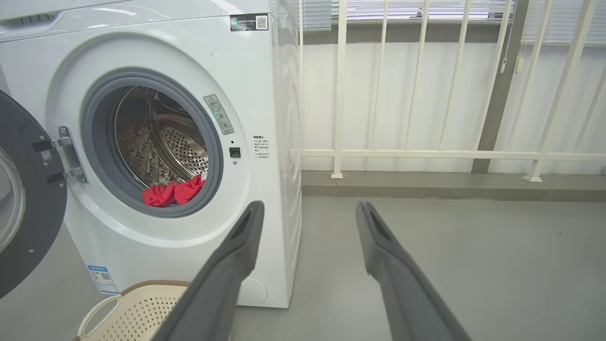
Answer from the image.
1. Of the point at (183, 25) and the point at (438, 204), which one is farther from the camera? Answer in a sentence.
When the point at (438, 204) and the point at (183, 25) are compared by camera distance, the farther is the point at (438, 204).
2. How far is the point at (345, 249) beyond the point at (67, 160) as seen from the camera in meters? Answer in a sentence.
The point at (345, 249) is farther from the camera than the point at (67, 160) by 0.387 metres.
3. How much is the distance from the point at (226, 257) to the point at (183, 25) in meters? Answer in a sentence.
Taking depth into account, the point at (226, 257) and the point at (183, 25) are 0.468 metres apart.
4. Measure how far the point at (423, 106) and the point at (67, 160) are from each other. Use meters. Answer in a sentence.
The distance separating the point at (423, 106) and the point at (67, 160) is roughly 1.489 metres.
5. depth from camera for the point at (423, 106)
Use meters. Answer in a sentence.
The photo places the point at (423, 106) at a depth of 1.278 metres.
